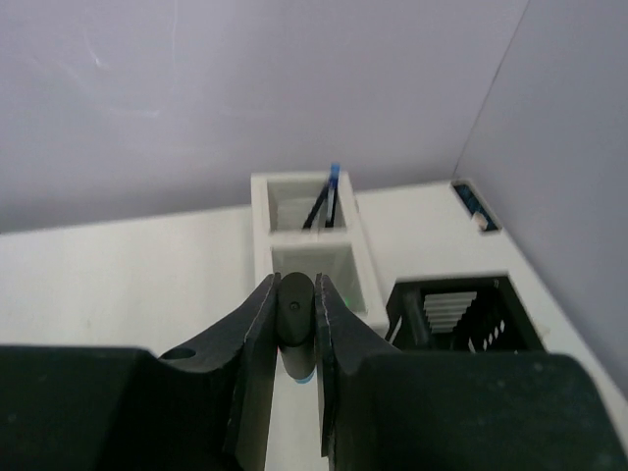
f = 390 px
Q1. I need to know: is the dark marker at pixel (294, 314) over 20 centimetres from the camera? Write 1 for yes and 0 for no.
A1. 0

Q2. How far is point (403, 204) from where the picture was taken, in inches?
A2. 23.2

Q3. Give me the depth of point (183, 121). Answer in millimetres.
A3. 476

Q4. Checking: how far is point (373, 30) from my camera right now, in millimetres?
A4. 443

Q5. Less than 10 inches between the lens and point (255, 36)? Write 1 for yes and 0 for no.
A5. 0

